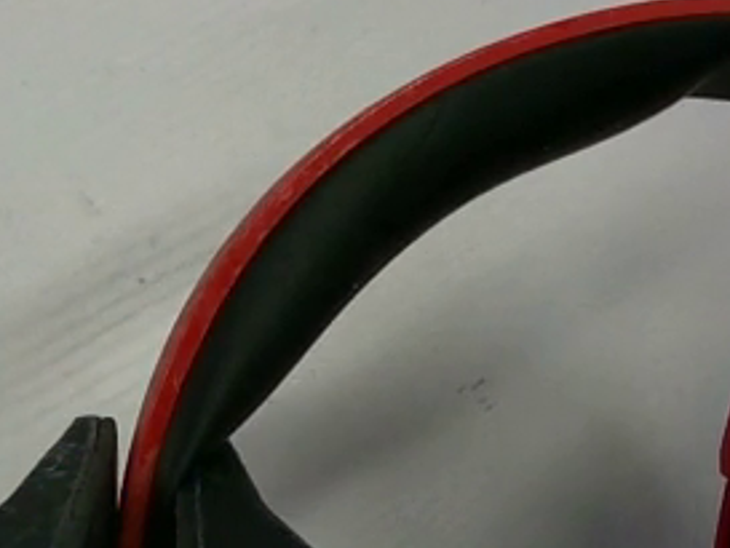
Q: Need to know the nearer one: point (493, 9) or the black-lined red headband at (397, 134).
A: the black-lined red headband at (397, 134)
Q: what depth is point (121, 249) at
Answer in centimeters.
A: 26.0 cm
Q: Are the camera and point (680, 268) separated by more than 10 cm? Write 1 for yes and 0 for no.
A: 1
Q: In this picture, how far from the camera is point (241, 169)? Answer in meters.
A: 0.272 m
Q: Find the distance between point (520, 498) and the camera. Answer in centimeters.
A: 26.3 cm
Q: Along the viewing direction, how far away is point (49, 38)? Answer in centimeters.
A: 27.1 cm
